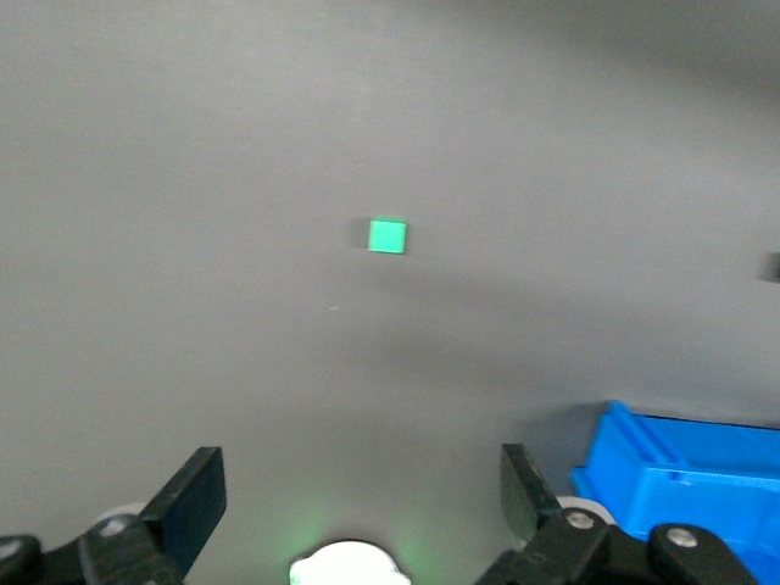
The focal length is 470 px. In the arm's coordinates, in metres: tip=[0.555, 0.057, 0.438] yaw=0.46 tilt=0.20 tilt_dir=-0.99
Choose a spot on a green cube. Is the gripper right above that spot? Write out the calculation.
Green cube: at (388, 232)
Going straight down, the gripper lands at: (375, 252)
Error right in the picture ≈ 0.015 m
Error up in the picture ≈ 0.024 m
Picture right, in the arm's axes = (cos(yaw), sin(yaw)) = (cos(0.46), sin(0.46)) = (0.896, 0.444)
Picture up, in the arm's axes = (-sin(yaw), cos(yaw)) = (-0.444, 0.896)
Move = error right × picture right + error up × picture up = 0.015 × (0.896, 0.444) + 0.024 × (-0.444, 0.896) = (0.003, 0.028) m
New position = tip + move = (0.555, 0.057) + (0.003, 0.028) = (0.558, 0.085) m
Length of the move = √(0.003² + 0.028²) = 0.028 m
Lined up (within 0.02 m)? 0.028 ≥ 0.02, so no
